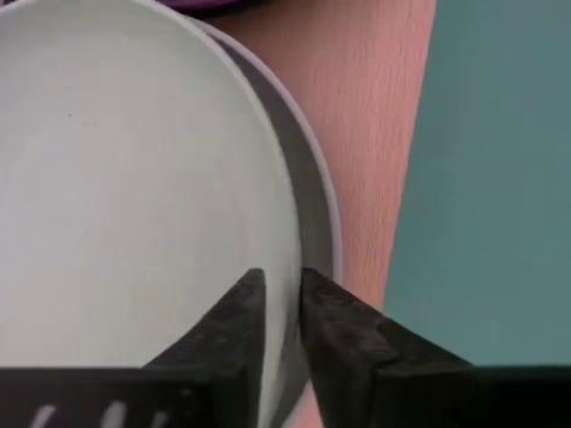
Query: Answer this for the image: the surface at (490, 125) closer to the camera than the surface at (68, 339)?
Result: nope
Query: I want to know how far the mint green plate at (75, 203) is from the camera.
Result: about 16.4 cm
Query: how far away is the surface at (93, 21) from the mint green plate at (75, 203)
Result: about 7.5 cm
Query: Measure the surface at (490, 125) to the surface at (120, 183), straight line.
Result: about 25.7 cm
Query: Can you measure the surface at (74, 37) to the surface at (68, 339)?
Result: about 12.9 cm
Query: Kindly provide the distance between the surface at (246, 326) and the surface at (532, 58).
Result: about 30.5 cm
